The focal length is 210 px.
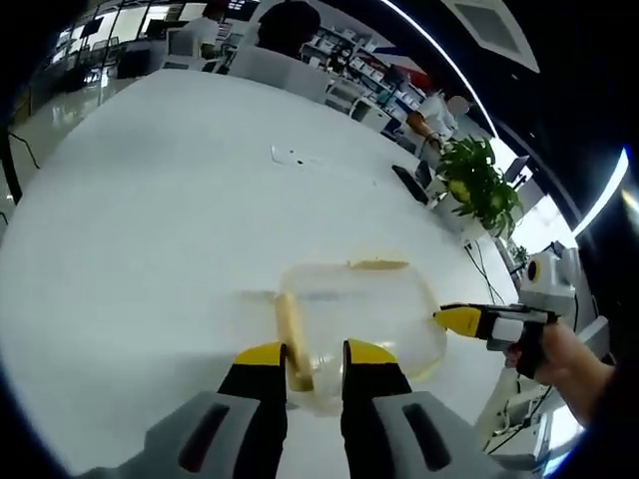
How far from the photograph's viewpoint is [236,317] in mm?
159

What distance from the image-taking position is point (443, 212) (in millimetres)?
620

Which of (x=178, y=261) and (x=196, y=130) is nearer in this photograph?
(x=178, y=261)

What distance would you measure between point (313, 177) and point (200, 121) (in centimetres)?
23.3

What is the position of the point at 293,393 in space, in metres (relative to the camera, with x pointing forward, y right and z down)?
(0.141, -0.020, 0.120)

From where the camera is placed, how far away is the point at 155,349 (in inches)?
4.27

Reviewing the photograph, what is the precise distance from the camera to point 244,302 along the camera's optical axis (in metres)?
0.17

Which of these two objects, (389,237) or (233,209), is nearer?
(233,209)

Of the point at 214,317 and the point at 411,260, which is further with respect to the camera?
the point at 411,260

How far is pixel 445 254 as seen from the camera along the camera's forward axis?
434 mm

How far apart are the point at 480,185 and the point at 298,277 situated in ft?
2.02

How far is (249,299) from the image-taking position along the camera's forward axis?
17.3 centimetres

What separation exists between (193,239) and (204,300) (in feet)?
0.20

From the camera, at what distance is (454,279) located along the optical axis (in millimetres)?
394

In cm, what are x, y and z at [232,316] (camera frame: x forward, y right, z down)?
(15.7, -7.0, 5.8)

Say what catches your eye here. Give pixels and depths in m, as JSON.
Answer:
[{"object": "white table", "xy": [170, 190], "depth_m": 0.189}, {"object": "potted plant", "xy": [479, 186], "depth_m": 0.476}, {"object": "phone", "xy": [410, 184], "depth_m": 0.575}]

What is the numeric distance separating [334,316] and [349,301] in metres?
0.03

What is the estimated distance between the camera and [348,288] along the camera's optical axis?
0.736 feet
